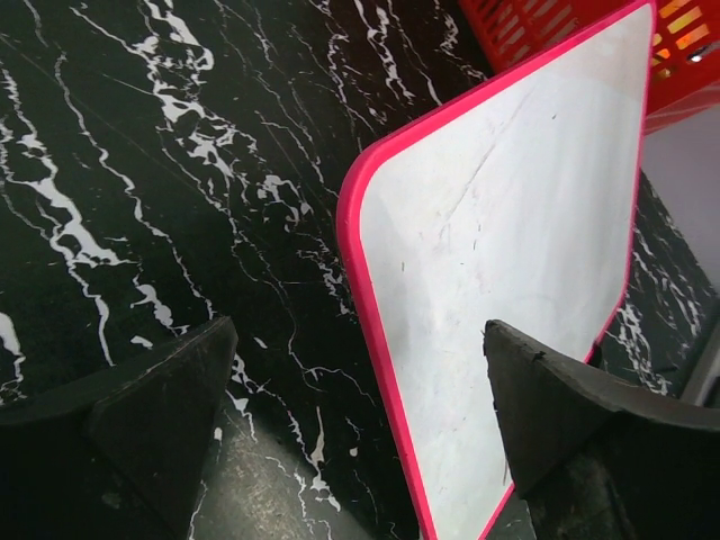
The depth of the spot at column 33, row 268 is 23cm.
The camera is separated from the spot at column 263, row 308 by 29cm.
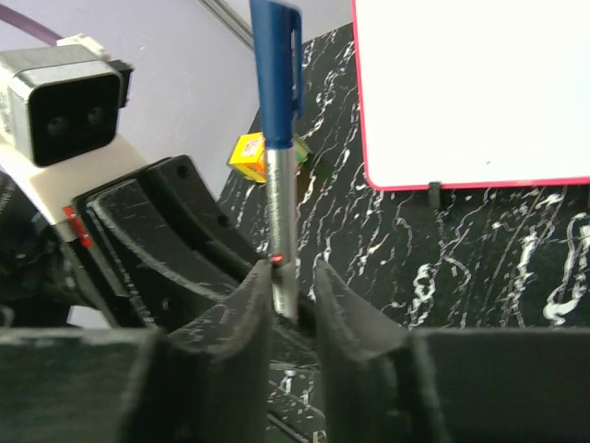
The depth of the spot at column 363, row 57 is 47cm.
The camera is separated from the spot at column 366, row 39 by 46cm.
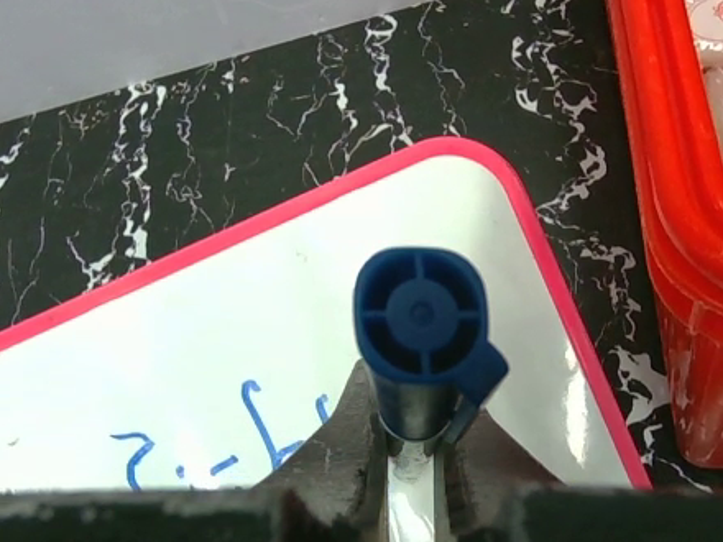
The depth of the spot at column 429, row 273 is 7cm.
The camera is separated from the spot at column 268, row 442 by 22cm.
